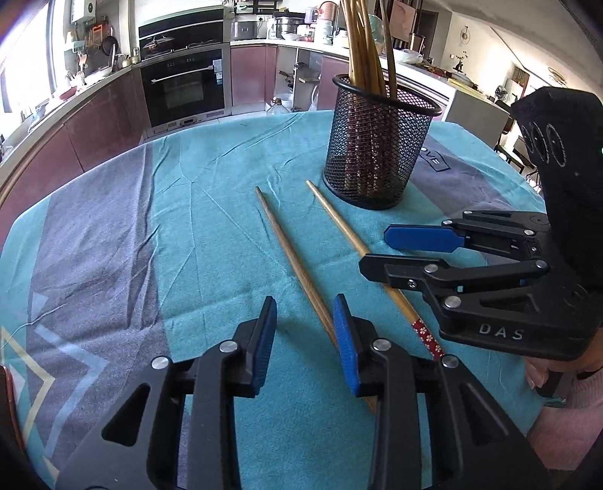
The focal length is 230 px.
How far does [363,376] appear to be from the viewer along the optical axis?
0.213 ft

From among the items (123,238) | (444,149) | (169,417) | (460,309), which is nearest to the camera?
(169,417)

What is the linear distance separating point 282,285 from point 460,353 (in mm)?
128

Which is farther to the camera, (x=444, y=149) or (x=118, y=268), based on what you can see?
(x=444, y=149)

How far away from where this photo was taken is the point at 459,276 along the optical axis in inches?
3.43

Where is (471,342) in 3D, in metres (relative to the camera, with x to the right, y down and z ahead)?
(0.066, 0.039, 0.067)

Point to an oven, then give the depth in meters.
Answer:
(185, 87), 1.517 meters

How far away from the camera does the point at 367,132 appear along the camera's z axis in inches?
5.73

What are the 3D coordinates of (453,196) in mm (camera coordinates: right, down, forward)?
(171, -53, 220)

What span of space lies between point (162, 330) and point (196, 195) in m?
0.116

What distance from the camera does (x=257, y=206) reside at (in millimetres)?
179

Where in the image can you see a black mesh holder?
(377, 150)

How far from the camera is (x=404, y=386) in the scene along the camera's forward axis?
0.053m

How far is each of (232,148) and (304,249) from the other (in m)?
0.151

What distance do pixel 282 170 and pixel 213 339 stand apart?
0.522 feet

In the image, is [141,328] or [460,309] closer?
[460,309]

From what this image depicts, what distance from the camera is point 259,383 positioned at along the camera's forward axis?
6.9 centimetres

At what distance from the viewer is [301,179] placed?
207 mm

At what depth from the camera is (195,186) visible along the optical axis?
0.620 feet
